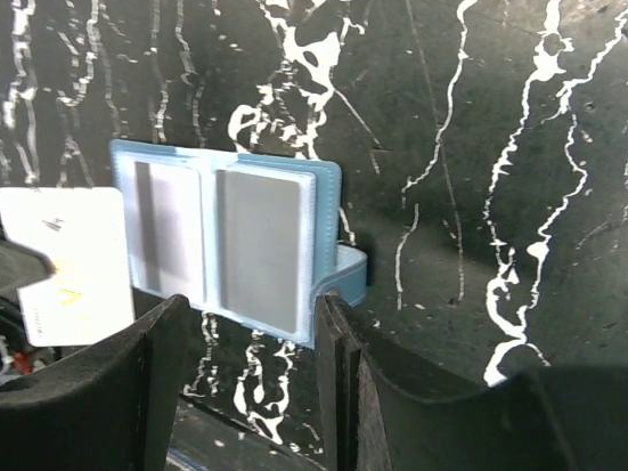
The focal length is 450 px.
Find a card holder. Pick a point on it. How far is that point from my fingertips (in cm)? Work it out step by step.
Where the fingertips would meet: at (251, 302), depth ≈ 14.9 cm
Card holder: at (233, 230), depth ≈ 24.6 cm
Forward = object depth − fingertip depth = 24.6 − 14.9 = 9.7 cm
Right of the fingertips ≈ -1.5 cm
Down from the fingertips ≈ -2.8 cm
Distance = √(forward² + right² + down²) = √(9.7² + (-1.5)² + (-2.8)²) = 10.2 cm
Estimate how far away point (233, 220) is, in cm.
24.4
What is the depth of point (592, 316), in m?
0.18
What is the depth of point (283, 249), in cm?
23.0
